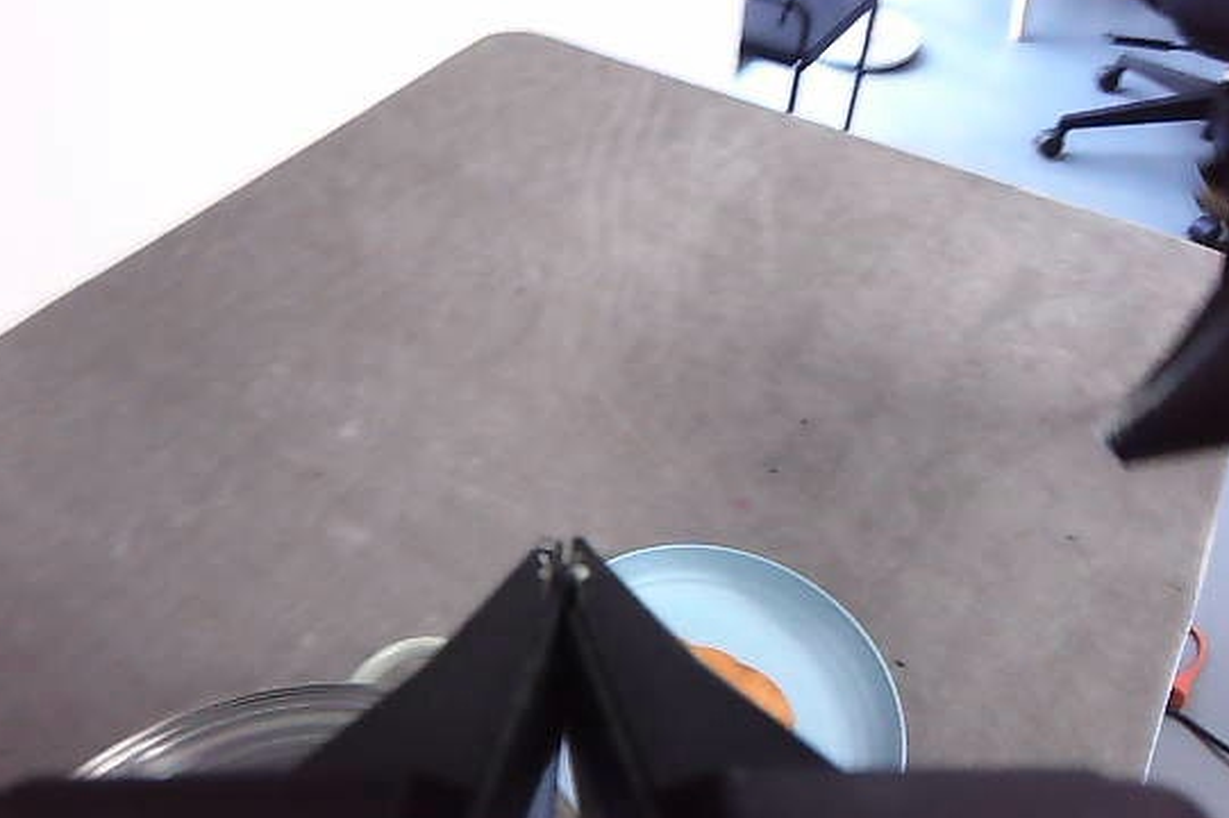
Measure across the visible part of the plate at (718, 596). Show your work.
True span ≈ 16.2 cm
Edges: (668, 545), (905, 740)
Span in pixels = √((905 − 668)² + (740 − 545)²) = 307 px
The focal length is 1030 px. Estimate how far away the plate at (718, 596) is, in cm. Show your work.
Distance = focal length × true span / span in pixels = 1030 × 16.2 / 307 = 54.4 cm
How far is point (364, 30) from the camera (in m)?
0.984
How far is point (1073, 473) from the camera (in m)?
0.671
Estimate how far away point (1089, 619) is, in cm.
59.0
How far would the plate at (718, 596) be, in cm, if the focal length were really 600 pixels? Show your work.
Distance = focal length × true span / span in pixels = 600 × 16.2 / 307 = 31.7 cm
